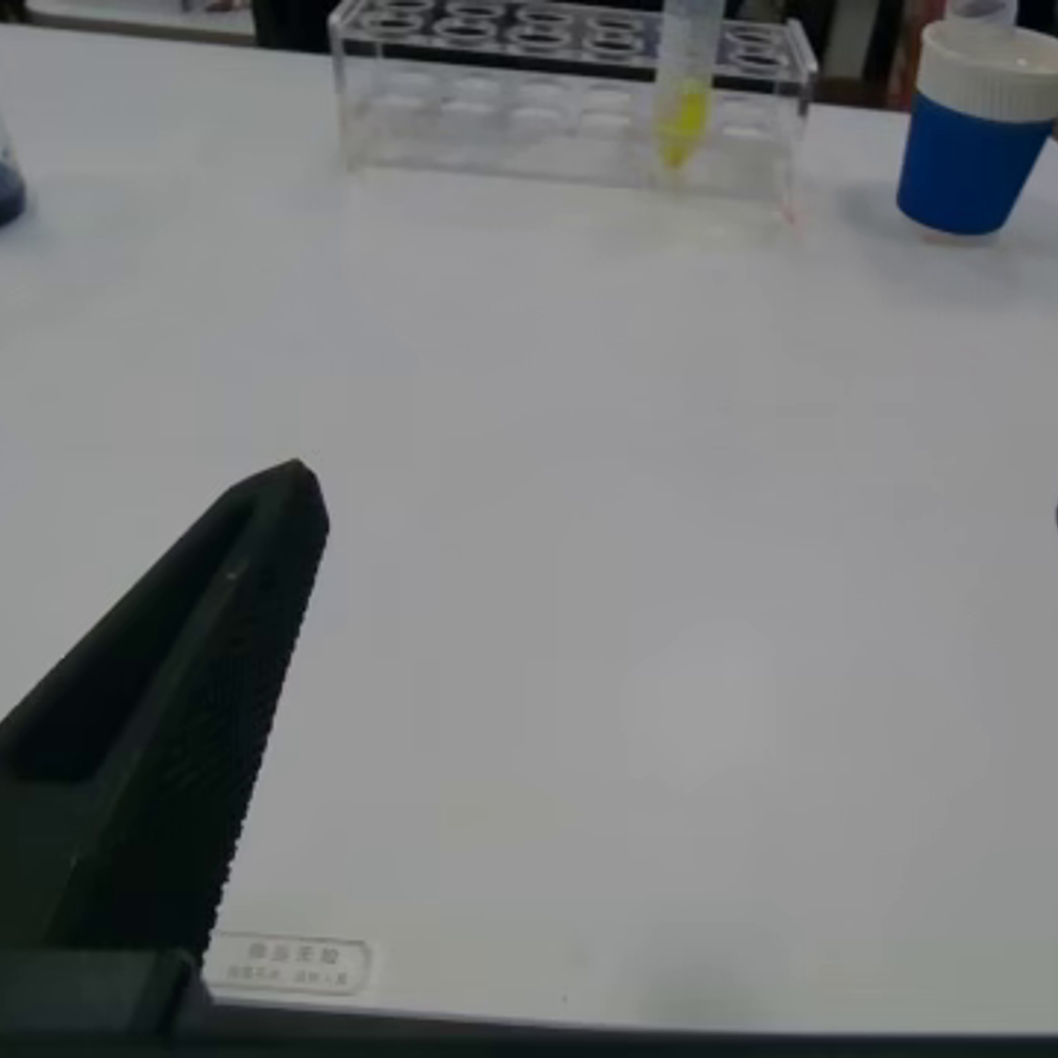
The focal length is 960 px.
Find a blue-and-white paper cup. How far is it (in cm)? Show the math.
Location: (997, 74)
Opposite edges: (912, 119), (1046, 141)
Apparent size = √((1046 - 912)² + (141 - 119)²) = 136 px
Actual size ≈ 6.4 cm
Depth = focal length · actual size / apparent size = 960 · 6.4 / 136 = 45.2 cm
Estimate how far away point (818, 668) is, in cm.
28.3
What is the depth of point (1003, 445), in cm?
37.1
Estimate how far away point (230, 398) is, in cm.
35.3
